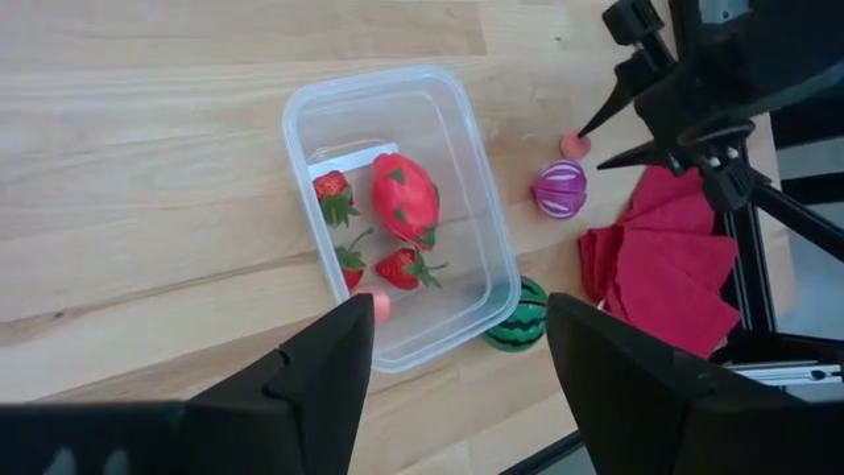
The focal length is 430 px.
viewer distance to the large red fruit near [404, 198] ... 29.9 centimeters
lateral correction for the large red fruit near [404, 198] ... left
